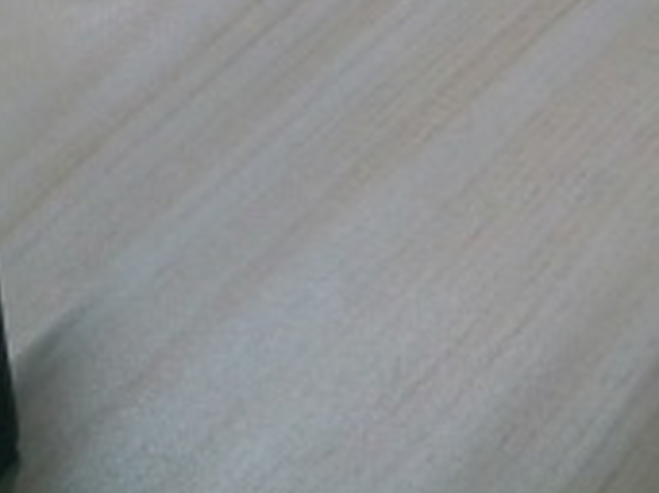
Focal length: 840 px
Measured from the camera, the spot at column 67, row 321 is 10 centimeters away.
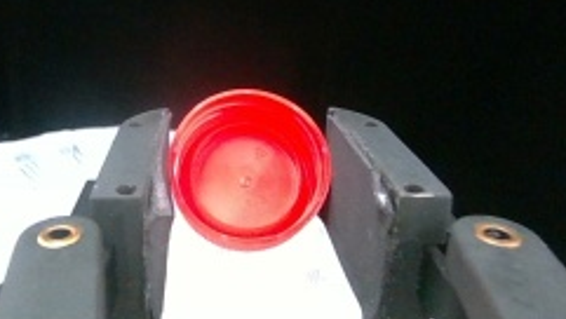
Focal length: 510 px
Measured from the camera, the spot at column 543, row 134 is 124 centimeters away.
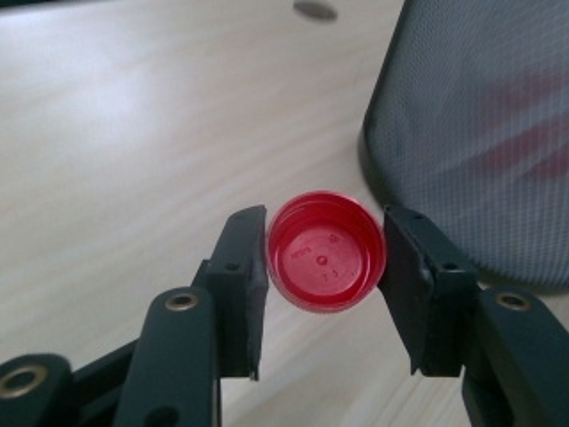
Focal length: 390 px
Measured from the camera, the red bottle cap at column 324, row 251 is 9 centimeters away.
